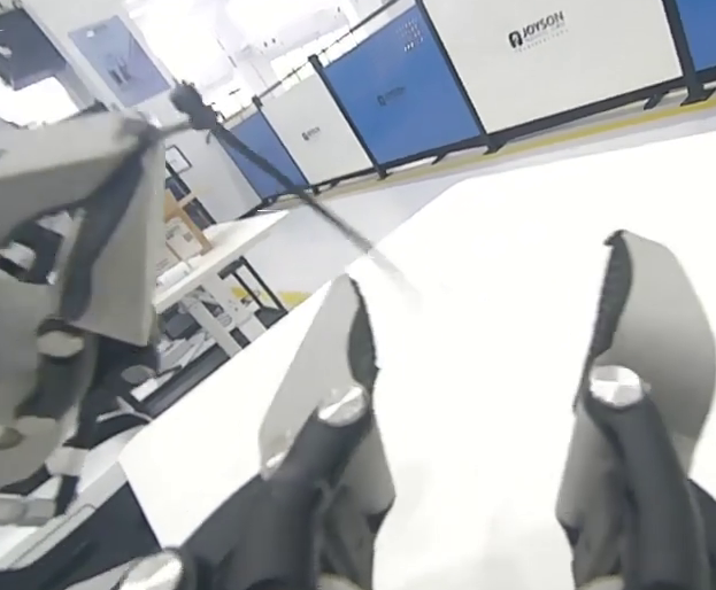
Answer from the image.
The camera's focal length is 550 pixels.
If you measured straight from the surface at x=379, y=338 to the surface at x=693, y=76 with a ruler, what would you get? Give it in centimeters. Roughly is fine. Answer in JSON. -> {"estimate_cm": 241}
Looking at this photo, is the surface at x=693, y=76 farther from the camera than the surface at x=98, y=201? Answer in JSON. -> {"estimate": true}
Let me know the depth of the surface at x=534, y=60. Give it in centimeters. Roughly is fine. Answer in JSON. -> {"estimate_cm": 264}
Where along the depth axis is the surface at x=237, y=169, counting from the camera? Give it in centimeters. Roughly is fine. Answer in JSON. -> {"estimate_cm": 551}
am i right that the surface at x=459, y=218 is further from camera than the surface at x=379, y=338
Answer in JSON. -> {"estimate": true}
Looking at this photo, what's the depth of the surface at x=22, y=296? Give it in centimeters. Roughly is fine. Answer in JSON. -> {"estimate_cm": 16}
